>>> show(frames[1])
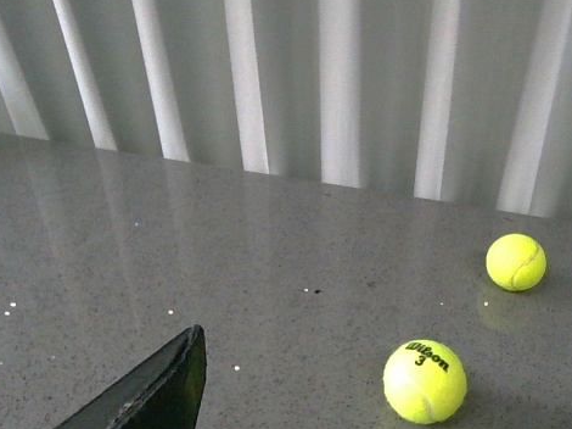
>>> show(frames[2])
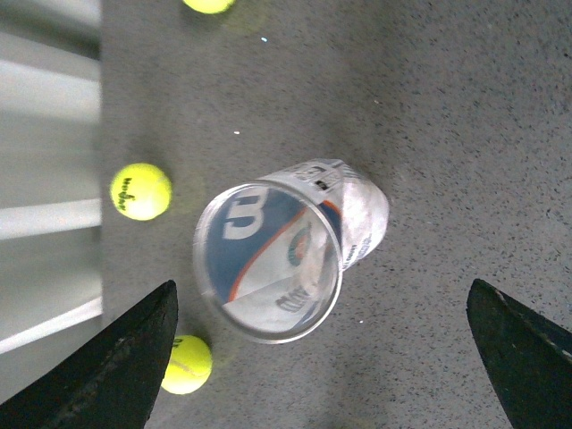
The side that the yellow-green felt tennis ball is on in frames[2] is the left.
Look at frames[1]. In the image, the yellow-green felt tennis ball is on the right.
